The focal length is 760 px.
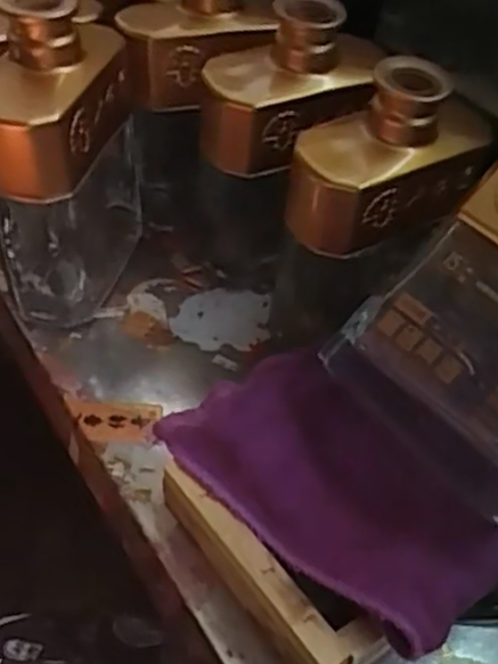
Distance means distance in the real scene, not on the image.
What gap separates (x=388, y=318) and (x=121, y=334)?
190mm

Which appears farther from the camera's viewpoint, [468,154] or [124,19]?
[124,19]

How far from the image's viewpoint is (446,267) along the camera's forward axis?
0.331 m

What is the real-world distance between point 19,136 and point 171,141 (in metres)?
0.144

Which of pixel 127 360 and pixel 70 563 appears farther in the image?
pixel 70 563

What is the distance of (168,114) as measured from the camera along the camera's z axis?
1.545 feet

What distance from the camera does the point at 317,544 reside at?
312 millimetres

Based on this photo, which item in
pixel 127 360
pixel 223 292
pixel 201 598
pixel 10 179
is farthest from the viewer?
pixel 223 292

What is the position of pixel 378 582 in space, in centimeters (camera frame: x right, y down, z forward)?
(5.1, 9.9, 29.1)

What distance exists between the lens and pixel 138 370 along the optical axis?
445mm

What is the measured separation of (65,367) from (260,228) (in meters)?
0.164

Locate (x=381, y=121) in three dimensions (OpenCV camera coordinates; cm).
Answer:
(6.5, -10.3, 37.2)

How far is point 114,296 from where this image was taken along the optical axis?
1.577 feet

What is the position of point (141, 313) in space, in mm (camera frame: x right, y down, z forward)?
(-66, -11, 477)

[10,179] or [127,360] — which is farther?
[127,360]

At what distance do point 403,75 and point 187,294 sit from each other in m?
0.195

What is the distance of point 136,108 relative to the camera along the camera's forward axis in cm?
45.4

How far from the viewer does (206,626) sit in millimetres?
335

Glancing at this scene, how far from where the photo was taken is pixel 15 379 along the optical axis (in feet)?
2.375

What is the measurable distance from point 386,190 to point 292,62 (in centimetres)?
9.4

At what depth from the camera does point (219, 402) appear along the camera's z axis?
0.368m

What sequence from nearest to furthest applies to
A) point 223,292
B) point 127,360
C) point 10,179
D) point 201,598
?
point 201,598
point 10,179
point 127,360
point 223,292

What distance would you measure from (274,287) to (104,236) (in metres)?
0.123
